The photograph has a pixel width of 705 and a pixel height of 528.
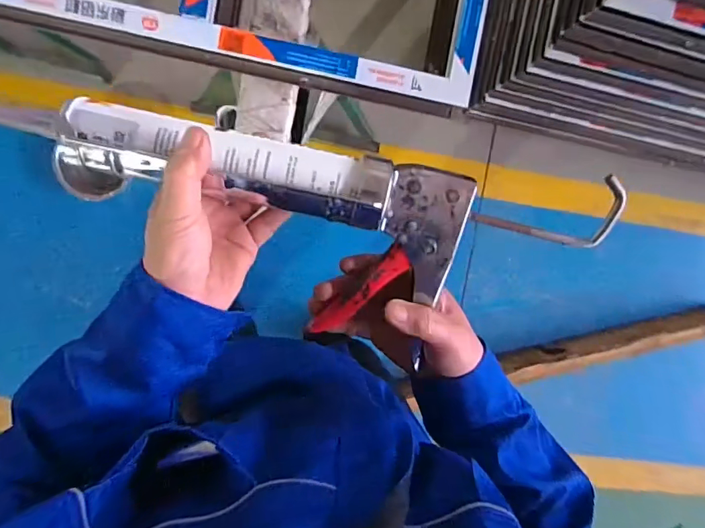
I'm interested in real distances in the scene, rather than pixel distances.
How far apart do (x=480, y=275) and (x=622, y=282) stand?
598 millimetres

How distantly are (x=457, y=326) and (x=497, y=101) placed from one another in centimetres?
95.1

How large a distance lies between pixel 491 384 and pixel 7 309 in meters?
1.785

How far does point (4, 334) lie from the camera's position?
5.385ft

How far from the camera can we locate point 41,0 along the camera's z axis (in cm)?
51.3

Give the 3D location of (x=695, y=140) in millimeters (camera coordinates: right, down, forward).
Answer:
(884, -319, 1226)

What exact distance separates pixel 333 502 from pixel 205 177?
220mm

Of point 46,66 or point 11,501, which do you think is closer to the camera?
point 11,501

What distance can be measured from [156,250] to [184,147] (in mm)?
72

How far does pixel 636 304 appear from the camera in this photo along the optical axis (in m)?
1.701

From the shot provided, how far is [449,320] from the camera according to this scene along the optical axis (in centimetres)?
38.2

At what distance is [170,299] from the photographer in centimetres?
31.8

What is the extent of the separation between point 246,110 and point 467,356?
41.4 cm

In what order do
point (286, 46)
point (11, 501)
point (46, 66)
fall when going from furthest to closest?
point (46, 66)
point (286, 46)
point (11, 501)

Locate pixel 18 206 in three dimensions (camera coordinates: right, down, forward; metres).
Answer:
(-1.178, -0.202, 1.676)

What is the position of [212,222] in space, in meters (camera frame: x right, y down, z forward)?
(-0.112, -0.034, 0.380)

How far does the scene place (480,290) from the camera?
149.3 centimetres

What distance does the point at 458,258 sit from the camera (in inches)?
57.98

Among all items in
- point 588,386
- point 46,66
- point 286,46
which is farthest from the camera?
point 588,386

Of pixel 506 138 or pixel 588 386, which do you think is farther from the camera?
pixel 588 386

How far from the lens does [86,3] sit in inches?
20.15

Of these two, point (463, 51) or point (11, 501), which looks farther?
point (463, 51)

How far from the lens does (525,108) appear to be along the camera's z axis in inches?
47.60
